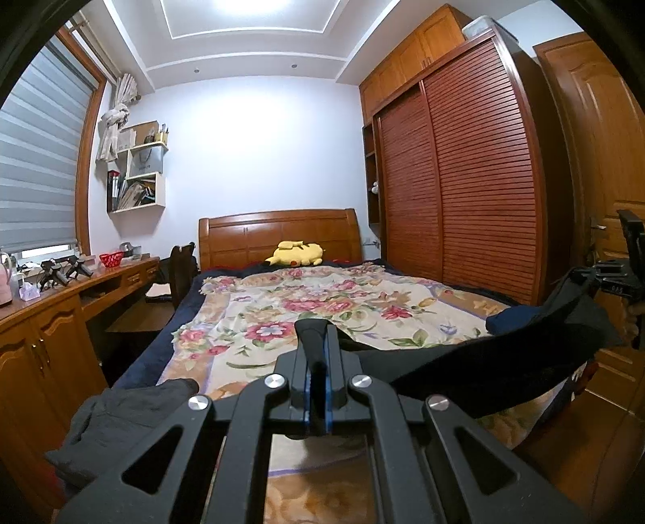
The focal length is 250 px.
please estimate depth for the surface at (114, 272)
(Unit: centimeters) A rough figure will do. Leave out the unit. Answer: 115
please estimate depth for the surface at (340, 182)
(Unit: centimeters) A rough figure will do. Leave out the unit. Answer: 234
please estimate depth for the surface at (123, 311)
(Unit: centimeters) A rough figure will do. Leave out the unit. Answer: 128
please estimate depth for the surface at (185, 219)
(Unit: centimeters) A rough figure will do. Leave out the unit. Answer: 198
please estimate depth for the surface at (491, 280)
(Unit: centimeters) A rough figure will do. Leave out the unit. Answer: 103
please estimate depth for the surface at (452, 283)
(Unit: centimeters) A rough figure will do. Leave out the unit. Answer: 133
